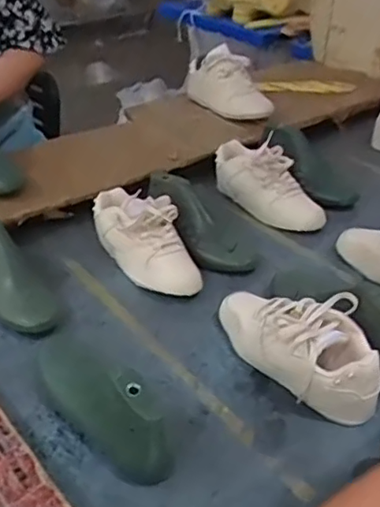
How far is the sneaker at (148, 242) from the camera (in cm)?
92.5
